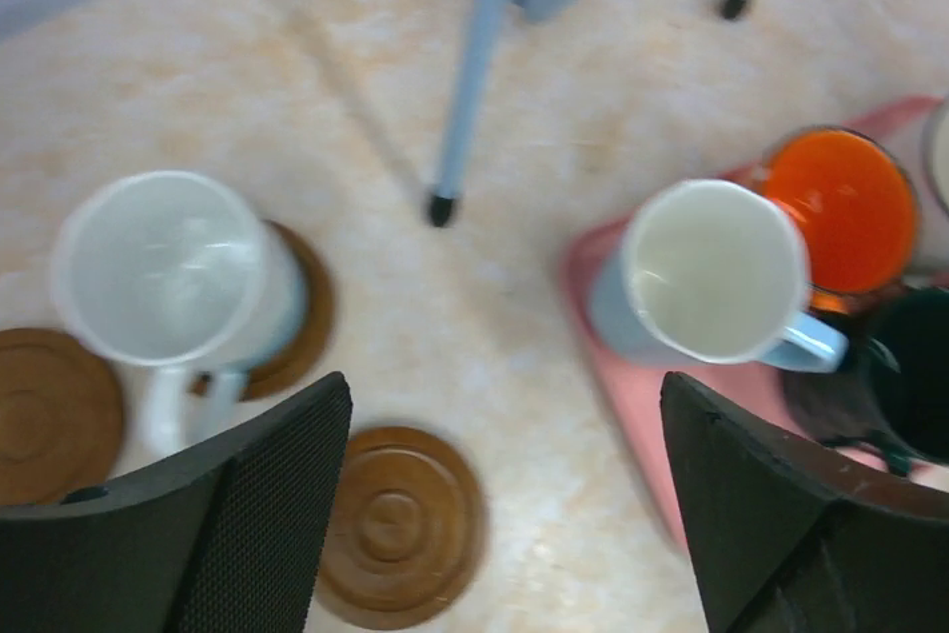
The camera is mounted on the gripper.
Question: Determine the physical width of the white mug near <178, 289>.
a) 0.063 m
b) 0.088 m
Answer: b

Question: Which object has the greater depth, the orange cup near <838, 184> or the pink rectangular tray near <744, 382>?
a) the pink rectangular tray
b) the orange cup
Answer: a

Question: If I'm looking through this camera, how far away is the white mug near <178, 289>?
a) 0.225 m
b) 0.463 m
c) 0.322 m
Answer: c

